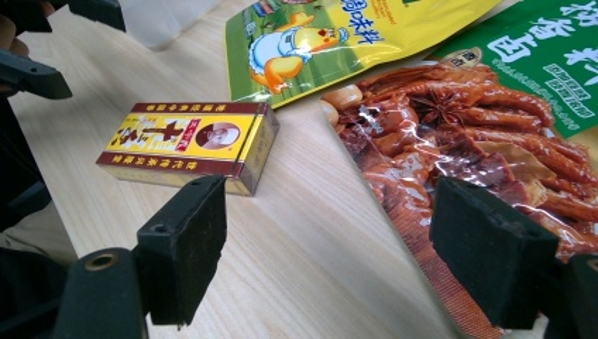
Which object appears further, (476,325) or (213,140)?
(213,140)

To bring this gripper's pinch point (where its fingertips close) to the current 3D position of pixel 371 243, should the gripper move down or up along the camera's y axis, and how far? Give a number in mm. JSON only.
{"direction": "down", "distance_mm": 31}

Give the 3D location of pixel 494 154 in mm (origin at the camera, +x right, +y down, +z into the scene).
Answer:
(98, -8, 152)

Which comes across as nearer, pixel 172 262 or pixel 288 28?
pixel 172 262

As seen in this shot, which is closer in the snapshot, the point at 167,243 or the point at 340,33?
the point at 167,243

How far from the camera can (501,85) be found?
17.4 centimetres

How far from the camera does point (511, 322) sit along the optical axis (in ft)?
0.224

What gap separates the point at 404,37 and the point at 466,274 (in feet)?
0.603

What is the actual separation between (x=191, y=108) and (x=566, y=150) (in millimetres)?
221

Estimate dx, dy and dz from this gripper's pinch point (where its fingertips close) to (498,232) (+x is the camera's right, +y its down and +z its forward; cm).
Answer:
(3.6, 0.8, -4.4)

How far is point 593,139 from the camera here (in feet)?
0.483

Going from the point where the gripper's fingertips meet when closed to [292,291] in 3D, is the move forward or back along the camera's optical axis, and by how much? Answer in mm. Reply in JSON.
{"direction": "forward", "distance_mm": 42}

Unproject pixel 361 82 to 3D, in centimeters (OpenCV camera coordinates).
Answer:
(4.3, -6.0, 21.1)

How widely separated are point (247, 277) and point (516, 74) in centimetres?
19.1

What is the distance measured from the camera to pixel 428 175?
0.519ft

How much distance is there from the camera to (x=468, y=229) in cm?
7.9

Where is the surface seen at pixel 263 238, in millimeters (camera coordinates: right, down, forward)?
(-20, 39, 175)

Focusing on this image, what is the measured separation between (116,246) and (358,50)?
213mm

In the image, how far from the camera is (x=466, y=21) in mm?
197

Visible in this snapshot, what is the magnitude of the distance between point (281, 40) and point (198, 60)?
0.337 feet

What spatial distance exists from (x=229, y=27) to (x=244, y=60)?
65 millimetres

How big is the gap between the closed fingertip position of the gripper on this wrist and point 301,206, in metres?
0.069

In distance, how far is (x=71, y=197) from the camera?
240 millimetres

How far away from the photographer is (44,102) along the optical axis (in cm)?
33.8

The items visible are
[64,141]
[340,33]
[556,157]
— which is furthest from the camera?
[64,141]

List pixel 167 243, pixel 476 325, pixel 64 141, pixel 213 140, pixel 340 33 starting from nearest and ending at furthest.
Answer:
pixel 167 243 < pixel 476 325 < pixel 213 140 < pixel 340 33 < pixel 64 141

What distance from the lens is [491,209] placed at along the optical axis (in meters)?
0.073
